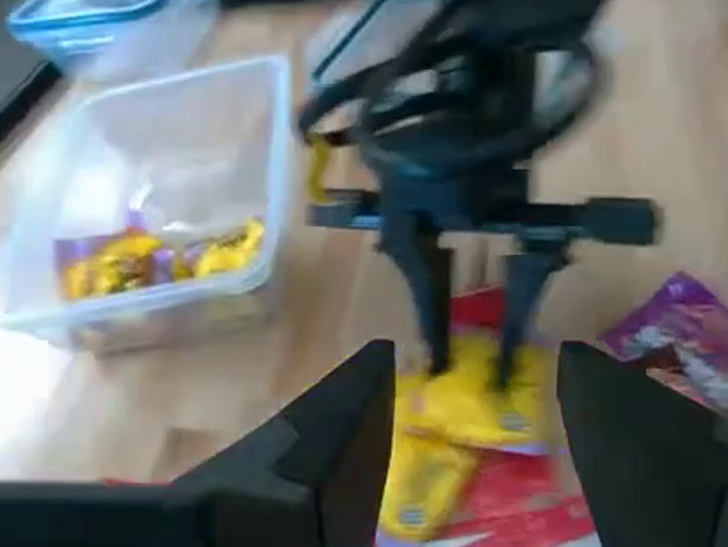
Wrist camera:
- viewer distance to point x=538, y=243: 27.2 cm
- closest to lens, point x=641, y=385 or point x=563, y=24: point x=641, y=385
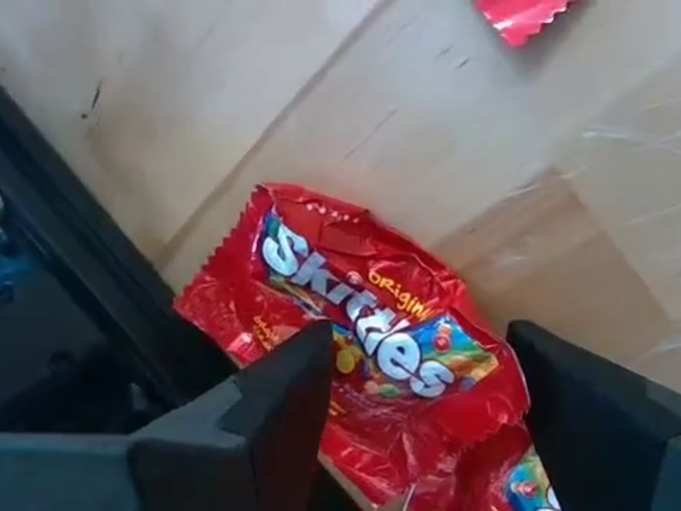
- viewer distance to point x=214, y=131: 11.2 cm
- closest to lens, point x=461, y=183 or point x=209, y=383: point x=461, y=183
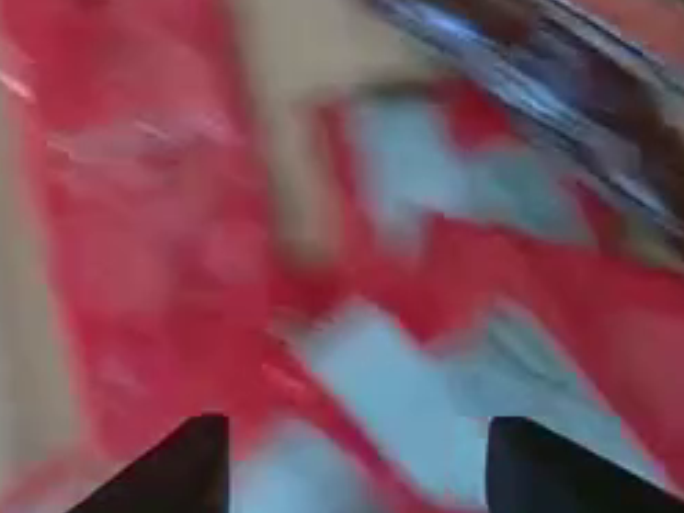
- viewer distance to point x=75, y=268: 17.0 cm
